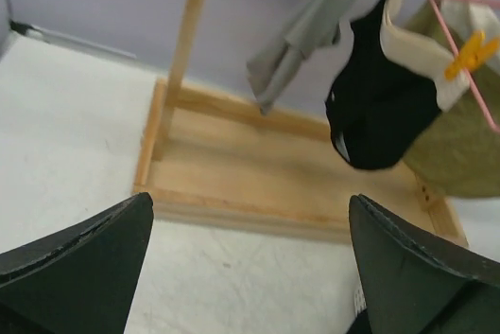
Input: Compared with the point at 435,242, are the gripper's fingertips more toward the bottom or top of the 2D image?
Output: top
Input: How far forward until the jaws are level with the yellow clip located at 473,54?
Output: 21.6 centimetres
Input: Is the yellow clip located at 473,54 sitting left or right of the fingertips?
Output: right
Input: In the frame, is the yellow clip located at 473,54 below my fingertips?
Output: no
